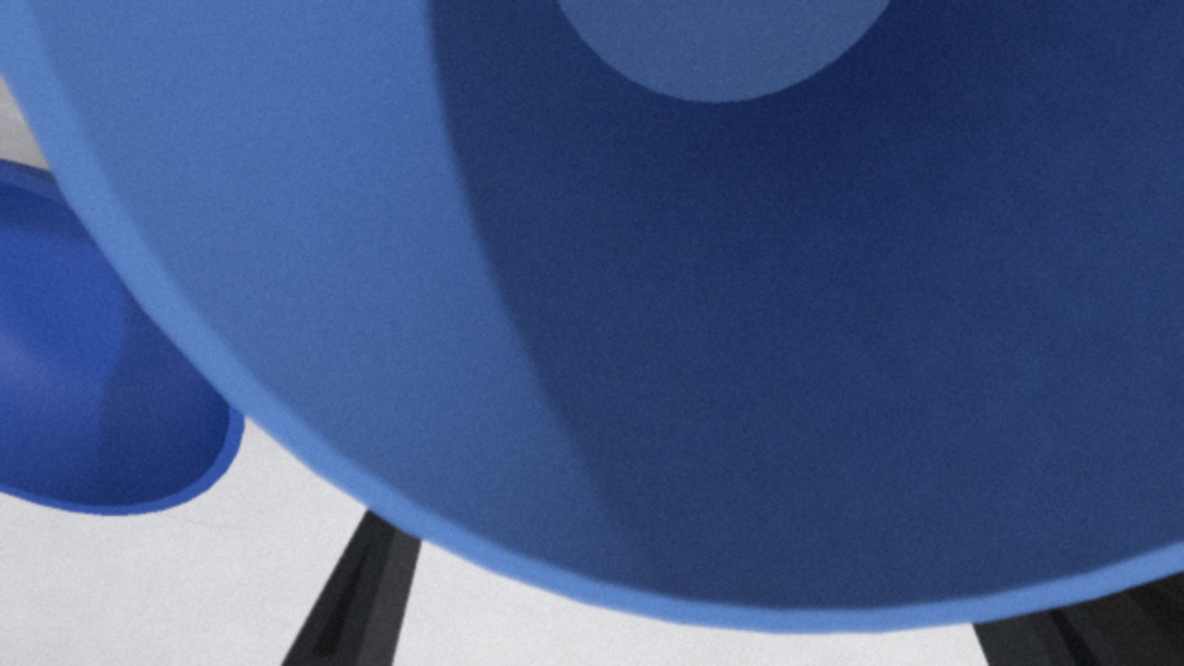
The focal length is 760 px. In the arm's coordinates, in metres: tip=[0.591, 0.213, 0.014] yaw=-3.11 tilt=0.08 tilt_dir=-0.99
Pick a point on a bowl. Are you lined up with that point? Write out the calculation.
Bowl: at (93, 374)
Where the gripper would land: (677, 432)
Gap right in the image ≈ -0.129 m
Gap up in the image ≈ -0.018 m (measured in the arm's xy plane; from this camera angle, the point appears above the landing spot)
Image right, in the arm's axes = (cos(yaw), sin(yaw)) = (cos(-3.11), sin(-3.11)) = (-1.000, -0.032)
Image up, in the arm's axes = (-sin(yaw), cos(yaw)) = (0.032, -1.000)
Move = gap right * image right + gap up * image up = -0.129 * (-1.000, -0.032) + (-0.018) * (0.032, -1.000) = (0.128, 0.022) m
Goal = tip + move = (0.591, 0.213) + (0.128, 0.022) = (0.719, 0.235) m
Length of the move = sqrt(0.128^2 + 0.022^2) = 0.130 m
Lined up (within 0.02 m)? 0.130 >= 0.02, so no
